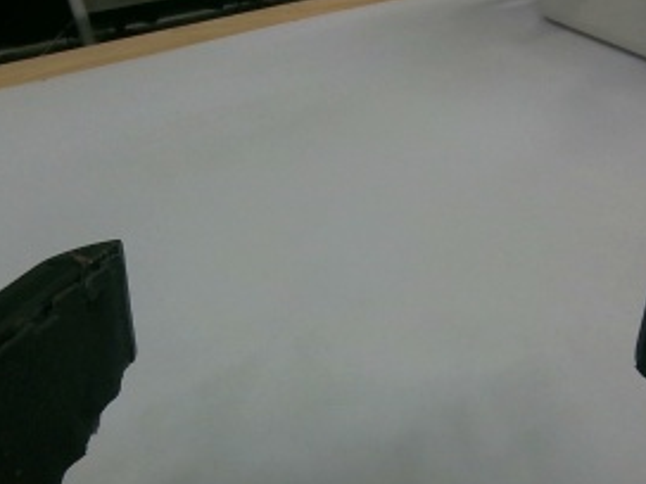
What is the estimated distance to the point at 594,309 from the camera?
0.663 feet

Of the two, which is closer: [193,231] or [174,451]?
[174,451]

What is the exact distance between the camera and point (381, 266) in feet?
0.728

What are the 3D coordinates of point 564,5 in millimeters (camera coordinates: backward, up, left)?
(-401, 187, -191)

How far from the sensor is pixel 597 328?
196 mm

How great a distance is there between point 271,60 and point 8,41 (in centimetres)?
170.9

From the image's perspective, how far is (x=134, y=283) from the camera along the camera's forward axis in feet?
0.717

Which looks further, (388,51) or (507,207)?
(388,51)

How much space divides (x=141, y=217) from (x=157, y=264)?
0.036m

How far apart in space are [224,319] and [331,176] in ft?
0.338

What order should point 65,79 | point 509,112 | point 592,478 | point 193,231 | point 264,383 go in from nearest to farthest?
point 592,478 → point 264,383 → point 193,231 → point 509,112 → point 65,79

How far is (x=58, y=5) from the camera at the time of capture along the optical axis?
5.084 ft

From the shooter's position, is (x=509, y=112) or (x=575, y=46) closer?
(x=509, y=112)

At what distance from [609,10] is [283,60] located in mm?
243

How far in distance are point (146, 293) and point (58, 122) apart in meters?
0.167

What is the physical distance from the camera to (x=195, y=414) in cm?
17.4

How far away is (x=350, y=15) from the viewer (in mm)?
444

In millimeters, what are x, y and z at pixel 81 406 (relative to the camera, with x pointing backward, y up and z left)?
(-76, -24, 35)

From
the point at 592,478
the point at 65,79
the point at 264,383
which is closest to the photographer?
the point at 592,478

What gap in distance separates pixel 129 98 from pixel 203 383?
0.754 ft

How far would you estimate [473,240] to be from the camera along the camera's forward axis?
0.765 ft

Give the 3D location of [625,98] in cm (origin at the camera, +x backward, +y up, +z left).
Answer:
(-32.7, 9.3, -19.6)

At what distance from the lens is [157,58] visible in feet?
1.271
